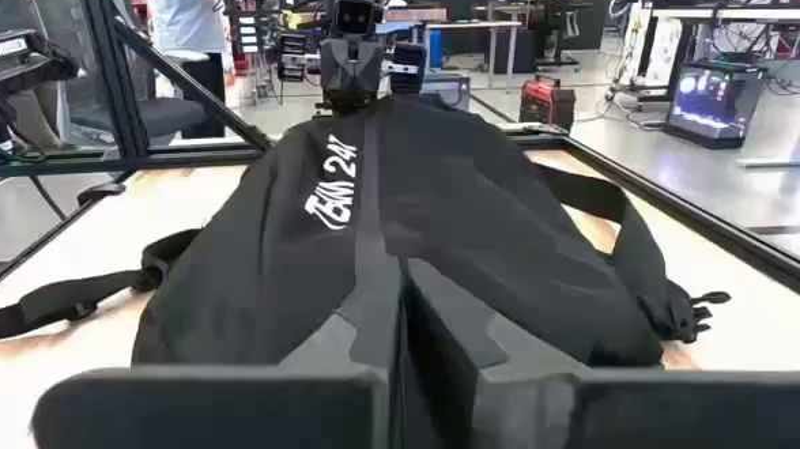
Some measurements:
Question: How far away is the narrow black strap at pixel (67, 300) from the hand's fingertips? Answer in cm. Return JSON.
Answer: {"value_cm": 37}

